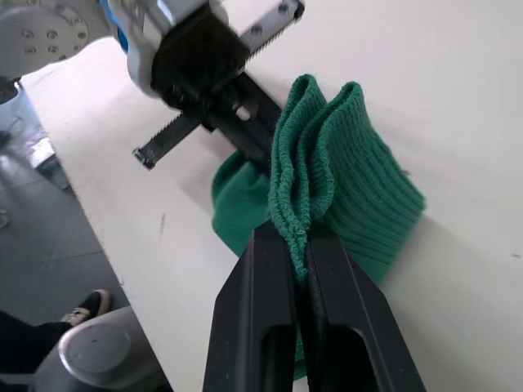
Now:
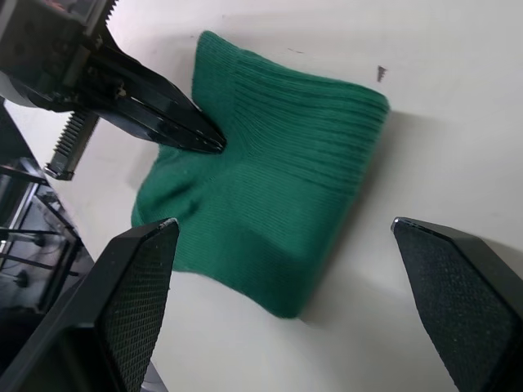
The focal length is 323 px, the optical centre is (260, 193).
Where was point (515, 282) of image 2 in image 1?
on the gripper
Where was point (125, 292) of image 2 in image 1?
on the gripper
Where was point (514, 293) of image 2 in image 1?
on the gripper
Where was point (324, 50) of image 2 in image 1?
hidden
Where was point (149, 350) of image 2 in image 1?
on the gripper
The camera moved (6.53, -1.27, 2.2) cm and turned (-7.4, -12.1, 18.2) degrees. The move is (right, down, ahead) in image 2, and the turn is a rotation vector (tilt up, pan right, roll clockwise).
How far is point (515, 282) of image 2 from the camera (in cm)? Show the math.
In image 1: it moves with the camera, so can't triangulate
Depth ≈ 6.3 cm
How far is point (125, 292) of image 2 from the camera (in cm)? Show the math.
In image 1: it moves with the camera, so can't triangulate
Depth ≈ 6.3 cm
